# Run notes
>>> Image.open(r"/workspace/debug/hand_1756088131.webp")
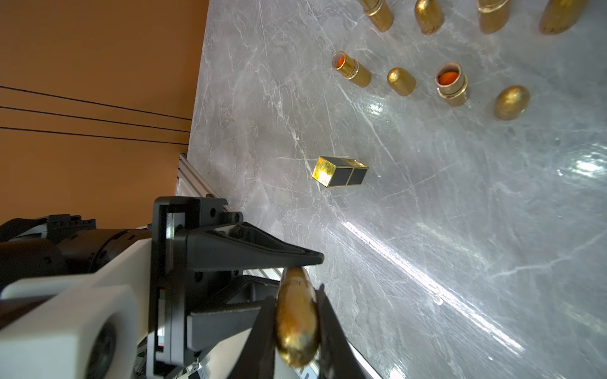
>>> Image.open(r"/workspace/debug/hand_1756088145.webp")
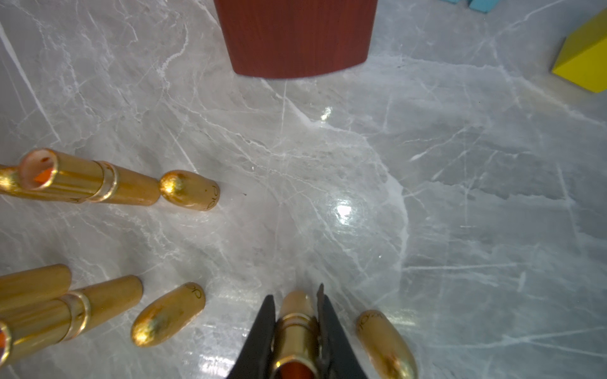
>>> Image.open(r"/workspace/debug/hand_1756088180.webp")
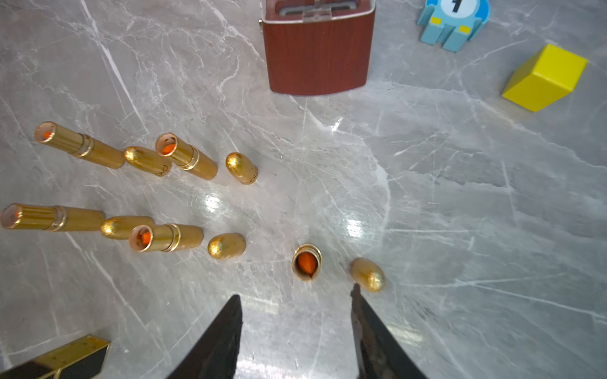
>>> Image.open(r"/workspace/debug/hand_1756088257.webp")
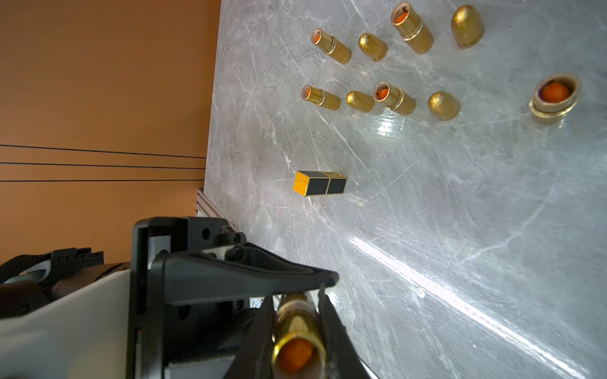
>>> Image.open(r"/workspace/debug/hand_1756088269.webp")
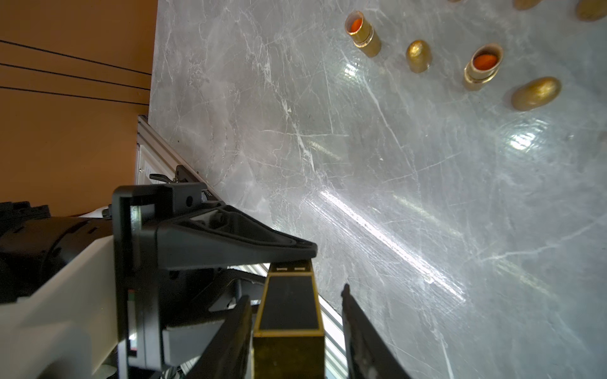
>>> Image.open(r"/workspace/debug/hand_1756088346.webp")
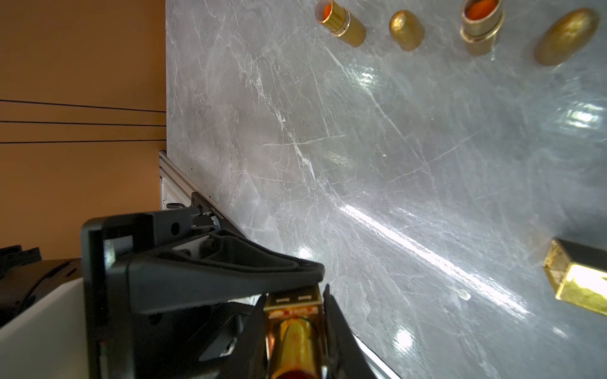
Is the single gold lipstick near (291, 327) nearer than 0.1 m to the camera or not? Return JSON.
{"answer": true}

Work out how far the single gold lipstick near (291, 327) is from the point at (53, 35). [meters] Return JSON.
{"answer_m": 0.623}

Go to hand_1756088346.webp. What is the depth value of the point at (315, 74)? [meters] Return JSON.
{"answer_m": 0.241}

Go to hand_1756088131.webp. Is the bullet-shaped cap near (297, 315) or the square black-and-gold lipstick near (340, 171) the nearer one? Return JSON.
{"answer": "bullet-shaped cap"}

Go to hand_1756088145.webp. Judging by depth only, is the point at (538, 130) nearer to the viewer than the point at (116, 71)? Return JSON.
{"answer": true}

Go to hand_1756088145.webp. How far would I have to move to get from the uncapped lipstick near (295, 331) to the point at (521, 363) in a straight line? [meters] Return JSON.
{"answer_m": 0.135}

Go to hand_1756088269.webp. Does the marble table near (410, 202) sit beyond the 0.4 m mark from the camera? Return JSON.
{"answer": false}

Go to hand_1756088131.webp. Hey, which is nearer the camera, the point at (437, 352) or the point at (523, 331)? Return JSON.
{"answer": "point at (523, 331)"}

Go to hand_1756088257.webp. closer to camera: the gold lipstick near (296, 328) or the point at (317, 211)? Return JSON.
{"answer": "gold lipstick near (296, 328)"}

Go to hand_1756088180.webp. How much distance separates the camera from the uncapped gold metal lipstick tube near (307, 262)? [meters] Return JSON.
{"answer_m": 0.124}

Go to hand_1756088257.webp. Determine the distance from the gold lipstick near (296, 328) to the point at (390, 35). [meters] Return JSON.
{"answer_m": 0.288}

